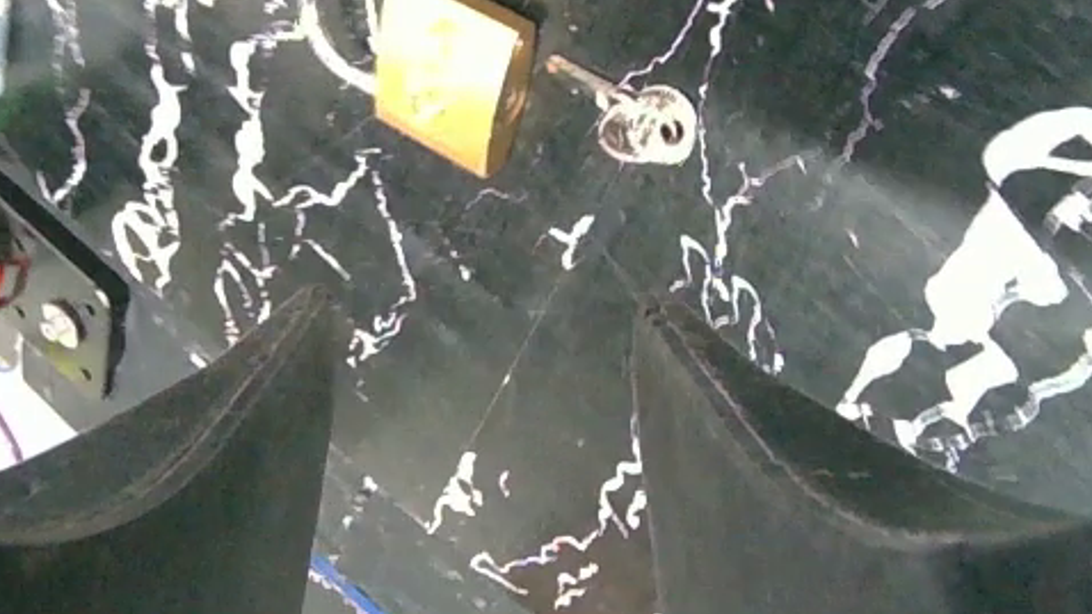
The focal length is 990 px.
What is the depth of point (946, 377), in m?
0.183
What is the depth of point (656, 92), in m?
0.191
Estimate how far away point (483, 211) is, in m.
0.232
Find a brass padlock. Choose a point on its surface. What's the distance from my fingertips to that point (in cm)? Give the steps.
Where the fingertips would meet: at (482, 310), depth ≈ 14.9 cm
Brass padlock: at (448, 37), depth ≈ 20.0 cm
Forward = object depth - fingertip depth = 20.0 - 14.9 = 5.1 cm
Right of the fingertips ≈ -0.7 cm
Down from the fingertips ≈ -4.8 cm
Straight-line distance = sqrt(forward^2 + right^2 + down^2) = sqrt(5.1^2 + (-0.7)^2 + (-4.8)^2) = 7.0 cm
